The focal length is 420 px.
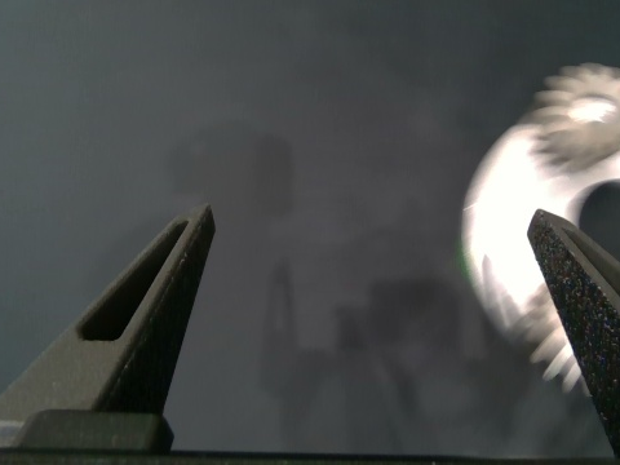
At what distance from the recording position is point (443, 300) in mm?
200

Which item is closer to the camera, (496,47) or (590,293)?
(590,293)

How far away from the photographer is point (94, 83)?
246mm

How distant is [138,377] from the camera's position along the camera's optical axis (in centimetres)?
7.8

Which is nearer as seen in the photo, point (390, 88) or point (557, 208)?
point (557, 208)

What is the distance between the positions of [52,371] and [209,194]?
0.159 meters

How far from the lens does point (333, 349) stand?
20.4 cm

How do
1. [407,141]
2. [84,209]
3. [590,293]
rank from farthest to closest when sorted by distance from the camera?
[84,209] > [407,141] > [590,293]

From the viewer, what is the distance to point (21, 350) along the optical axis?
22.7 cm

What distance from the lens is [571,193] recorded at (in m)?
0.193

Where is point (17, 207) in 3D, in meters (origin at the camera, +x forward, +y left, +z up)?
(0.241, 0.161, 0.014)

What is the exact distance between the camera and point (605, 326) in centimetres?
8.4

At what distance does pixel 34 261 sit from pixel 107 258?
0.042 metres

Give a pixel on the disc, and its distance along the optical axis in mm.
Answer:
[506,221], 194 mm

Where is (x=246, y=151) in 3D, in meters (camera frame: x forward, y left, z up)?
(0.226, 0.034, 0.043)

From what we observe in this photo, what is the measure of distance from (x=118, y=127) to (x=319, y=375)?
173mm

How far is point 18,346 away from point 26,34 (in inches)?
7.12

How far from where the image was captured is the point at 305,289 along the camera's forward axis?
21.0cm
